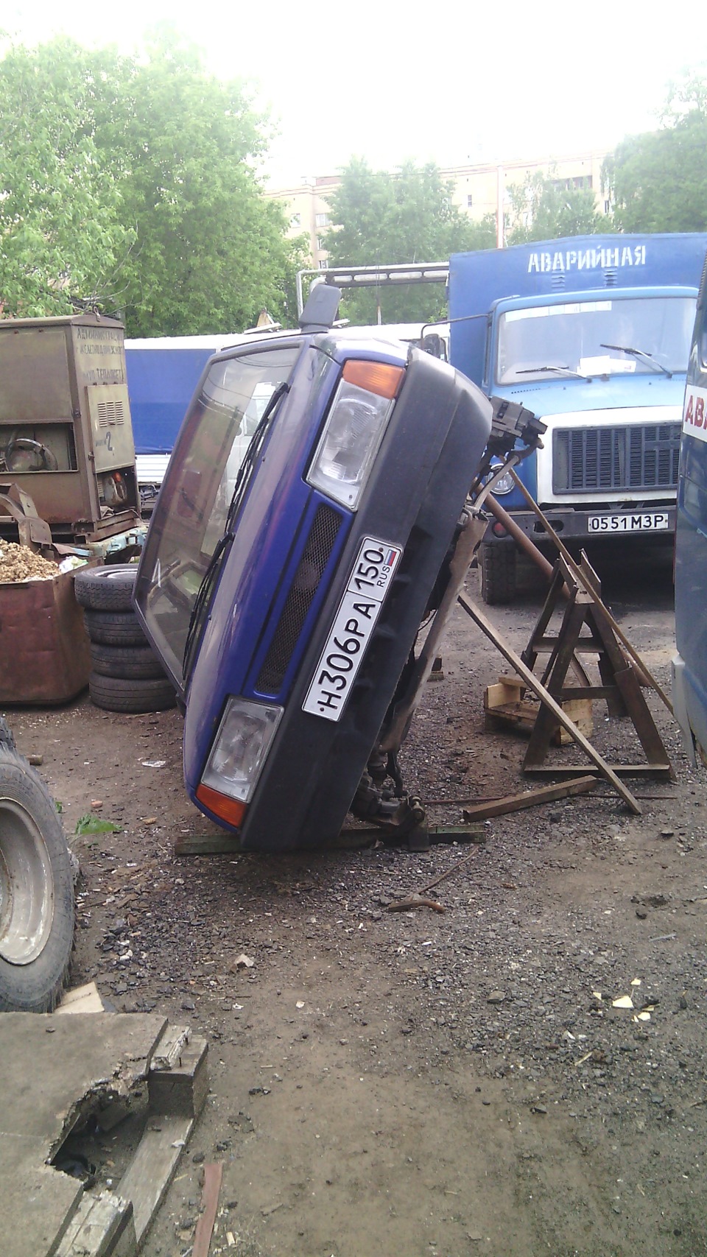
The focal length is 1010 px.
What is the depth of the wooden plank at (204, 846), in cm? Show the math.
Opposite edges: (174, 849), (240, 843)
Real size ≈ 27.8 cm
Apparent size = √((240 − 174)² + (849 − 843)²) = 66 px
Depth = focal length × real size ÷ apparent size = 1010 × 27.8 ÷ 66 = 425.4 cm
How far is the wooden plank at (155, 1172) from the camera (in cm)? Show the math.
Opposite edges: (193, 1120), (136, 1244)
Real size ≈ 33.3 cm
Apparent size = √((193 − 136)² + (1244 − 1120)²) = 136 px
Depth = focal length × real size ÷ apparent size = 1010 × 33.3 ÷ 136 = 247.3 cm
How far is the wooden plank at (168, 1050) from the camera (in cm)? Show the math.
Opposite edges: (176, 1025), (158, 1071)
Real size ≈ 13.1 cm
Apparent size = √((176 − 158)² + (1071 − 1025)²) = 49 px
Depth = focal length × real size ÷ apparent size = 1010 × 13.1 ÷ 49 = 270.0 cm
